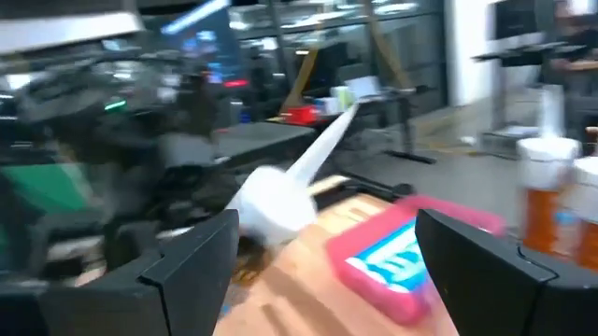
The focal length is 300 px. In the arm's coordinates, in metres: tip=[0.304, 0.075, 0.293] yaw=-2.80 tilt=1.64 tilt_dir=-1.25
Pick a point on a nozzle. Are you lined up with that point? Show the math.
Nozzle: pixel (301, 179)
Where the gripper would land, going straight down: below the picture
Gap right in the picture ≈ -0.016 m
Gap up in the picture ≈ 0.090 m
Picture right, in the arm's axes = (cos(yaw), sin(yaw)) = (cos(-2.80), sin(-2.80)) = (-0.942, -0.335)
Picture up, in the arm's axes = (-sin(yaw), cos(yaw)) = (0.335, -0.942)
Move = gap right × picture right + gap up × picture up = -0.016 × (-0.942, -0.335) + 0.090 × (0.335, -0.942) = (0.045, -0.079) m
Goal = tip + move = (0.304, 0.075) + (0.045, -0.079) = (0.349, -0.004) m
Length of the move = √(0.045² + (-0.079)²) = 0.091 m
Lined up (within 0.02 m)? 0.091 ≥ 0.02, so no
